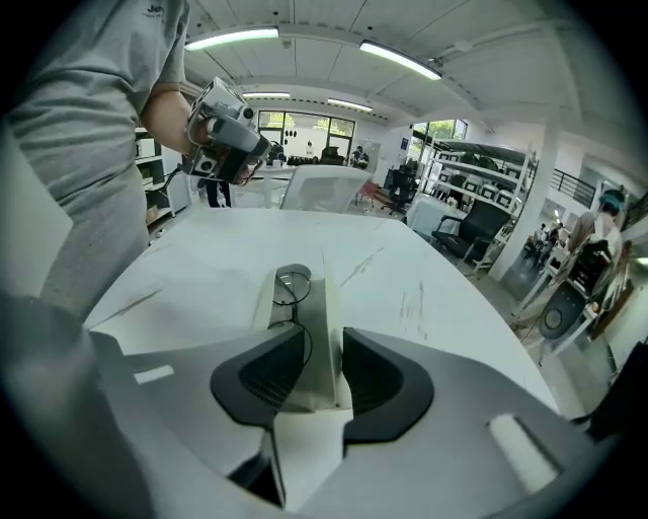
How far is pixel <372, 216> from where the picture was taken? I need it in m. 3.044 metres from the camera.
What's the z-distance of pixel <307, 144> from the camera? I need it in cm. It's about 490.6 centimetres away.
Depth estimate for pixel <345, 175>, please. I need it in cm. That's 54.6 centimetres.
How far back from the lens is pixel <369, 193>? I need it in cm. Roughly 346.2 centimetres.
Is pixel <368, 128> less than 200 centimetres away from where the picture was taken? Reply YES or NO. NO
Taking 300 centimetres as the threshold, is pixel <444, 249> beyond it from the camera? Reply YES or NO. NO
